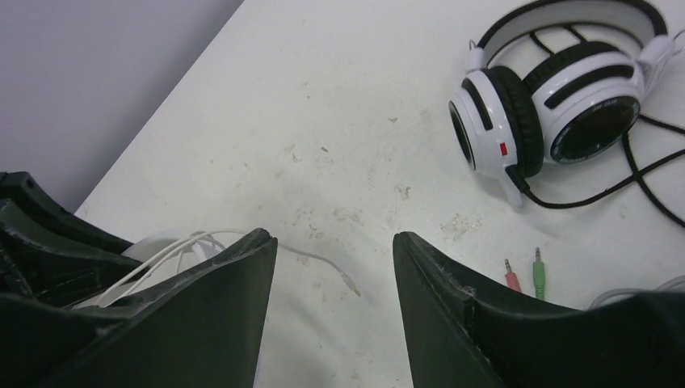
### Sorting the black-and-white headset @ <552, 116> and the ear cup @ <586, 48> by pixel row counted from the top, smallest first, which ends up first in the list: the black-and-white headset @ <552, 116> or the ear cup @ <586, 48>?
The ear cup

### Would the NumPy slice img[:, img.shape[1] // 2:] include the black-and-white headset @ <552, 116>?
Yes

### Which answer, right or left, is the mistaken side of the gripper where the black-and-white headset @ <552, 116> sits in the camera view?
Left

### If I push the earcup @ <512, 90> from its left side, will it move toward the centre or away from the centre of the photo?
Away from the centre

